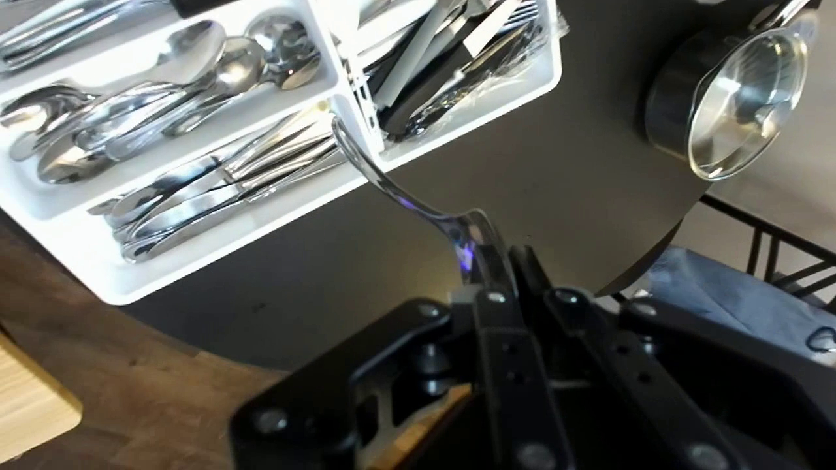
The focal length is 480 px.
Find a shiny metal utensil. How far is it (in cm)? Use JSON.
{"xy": [239, 67], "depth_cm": 41.4}
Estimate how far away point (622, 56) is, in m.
0.606
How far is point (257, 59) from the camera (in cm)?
41.7
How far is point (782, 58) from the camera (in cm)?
64.9
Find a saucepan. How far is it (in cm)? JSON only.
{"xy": [727, 87], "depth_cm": 65.4}
